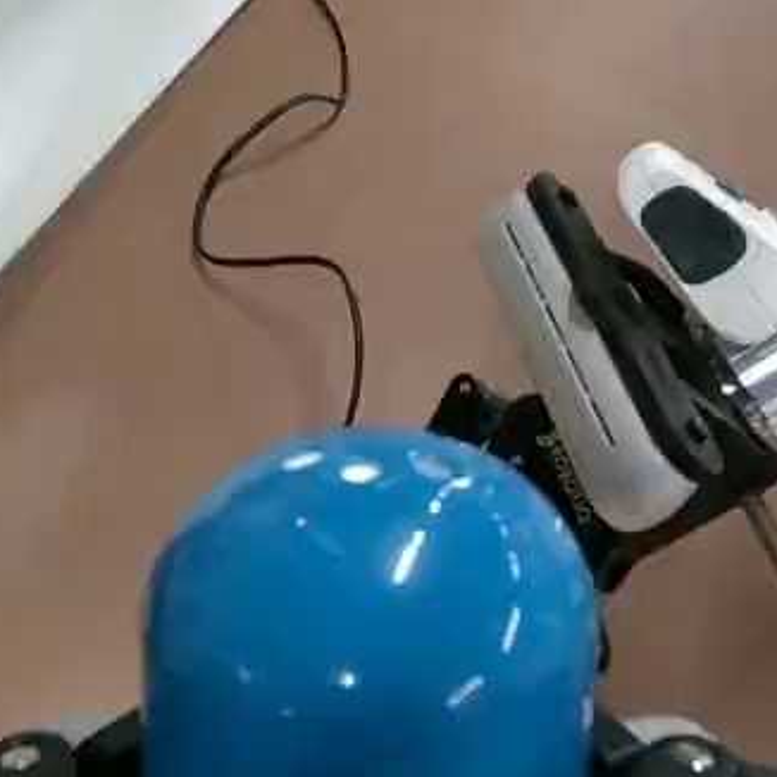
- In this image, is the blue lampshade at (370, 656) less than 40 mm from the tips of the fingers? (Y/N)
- N
